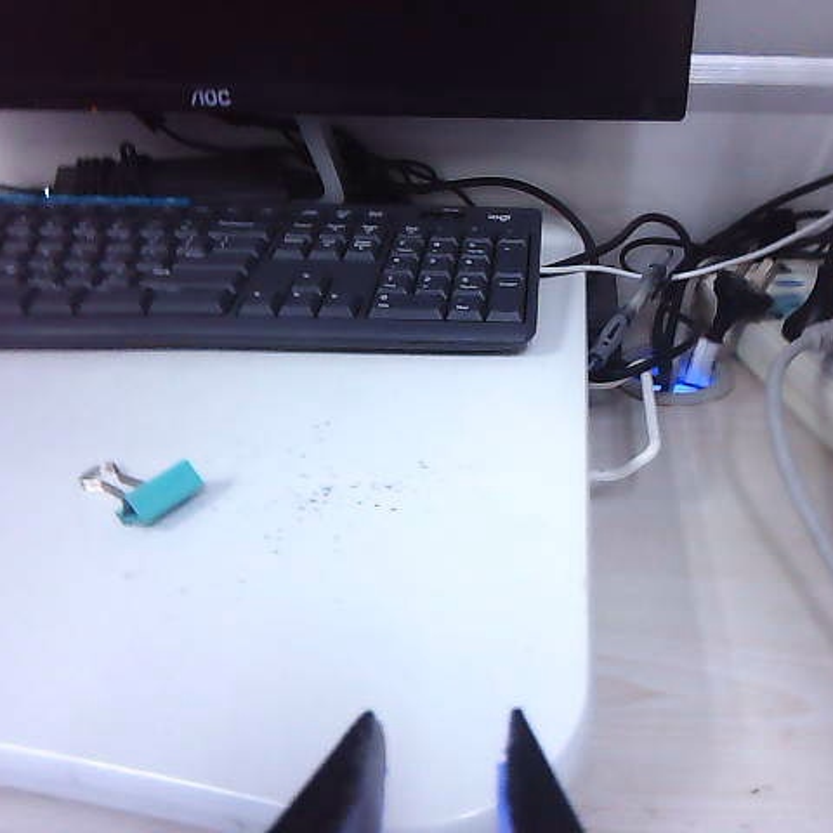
* **measured fingertip distance to the stray teal binder clip at (151, 490):** 216mm
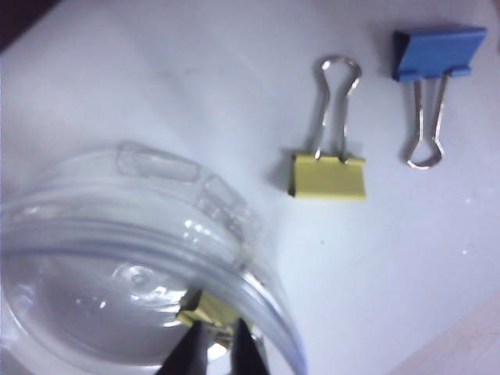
* **measured fingertip distance to the clips at (328, 176):** 62mm
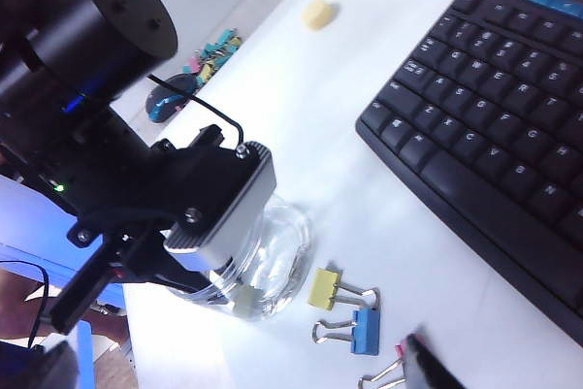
* **measured fingertip distance to the box at (292, 233):** 260mm
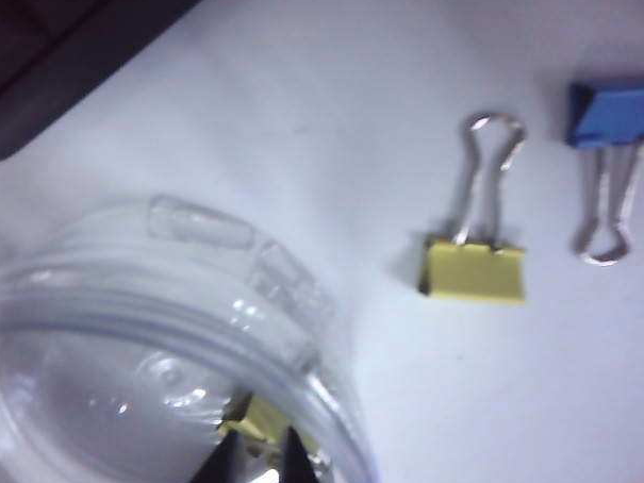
* **measured fingertip distance to the box at (177, 314):** 50mm
